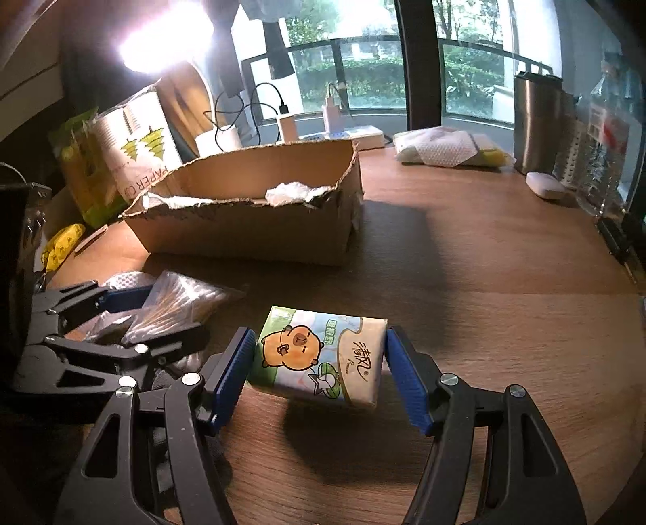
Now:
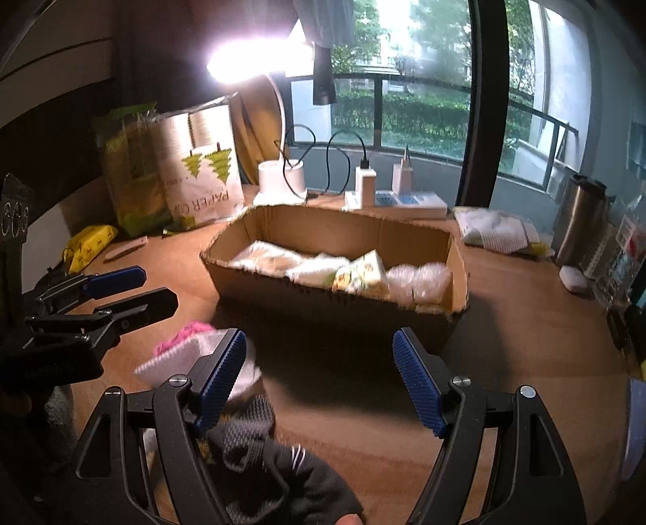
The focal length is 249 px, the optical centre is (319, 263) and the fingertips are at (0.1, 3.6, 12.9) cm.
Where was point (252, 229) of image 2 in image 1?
[175, 189]
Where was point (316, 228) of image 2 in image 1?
[229, 172]
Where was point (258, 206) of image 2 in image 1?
[180, 167]
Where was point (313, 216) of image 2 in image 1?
[223, 161]
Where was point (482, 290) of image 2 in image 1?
[417, 200]
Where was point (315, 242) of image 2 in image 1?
[232, 186]
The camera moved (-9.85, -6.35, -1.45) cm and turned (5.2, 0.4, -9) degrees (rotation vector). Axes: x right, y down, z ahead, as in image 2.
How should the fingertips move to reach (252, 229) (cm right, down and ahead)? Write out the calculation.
In image 1: (175, 189)
Lens distortion: too large to triangulate
Depth ≈ 32.6 cm
Right of the camera ≈ -9.1 cm
Down from the camera ≈ -4.7 cm
Offset = (right, down, depth) - fingertips = (-9.1, -4.7, 32.6) - (0.1, 3.6, 12.9) = (-9.2, -8.3, 19.7) cm
Would closing now pinch that exact spot? no
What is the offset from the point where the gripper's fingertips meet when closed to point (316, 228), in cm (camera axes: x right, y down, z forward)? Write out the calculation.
In image 1: (229, 172)
Lens distortion: too large to triangulate
Depth ≈ 31.9 cm
Right of the camera = (x - centre x) * depth / focal length = (316 - 319) * 31.9 / 249 = -0.4 cm
Down from the camera = (y - centre y) * depth / focal length = (228 - 263) * 31.9 / 249 = -4.5 cm
Offset = (right, down, depth) - fingertips = (-0.4, -4.5, 31.9) - (0.1, 3.6, 12.9) = (-0.5, -8.1, 19.0) cm
Would closing now pinch that exact spot? no
